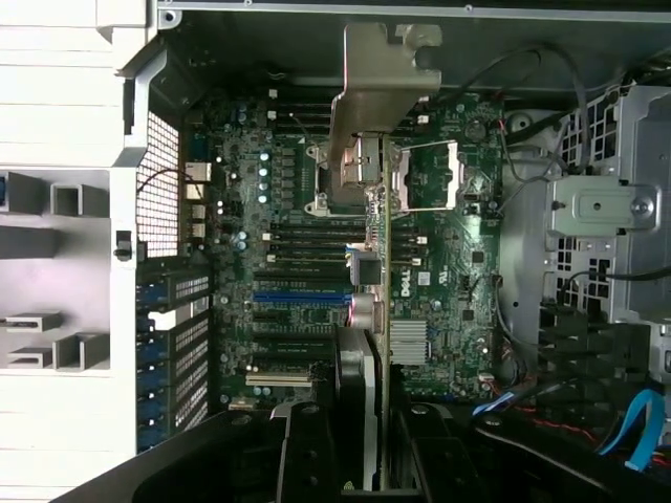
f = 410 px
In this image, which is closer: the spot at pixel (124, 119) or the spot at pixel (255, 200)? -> the spot at pixel (124, 119)
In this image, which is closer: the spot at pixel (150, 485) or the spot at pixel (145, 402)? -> the spot at pixel (150, 485)
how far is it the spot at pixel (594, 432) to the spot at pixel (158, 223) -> 15.6 inches
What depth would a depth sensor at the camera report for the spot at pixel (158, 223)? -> 13.0 inches
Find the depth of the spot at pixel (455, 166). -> 14.1 inches
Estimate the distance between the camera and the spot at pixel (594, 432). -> 13.3 inches
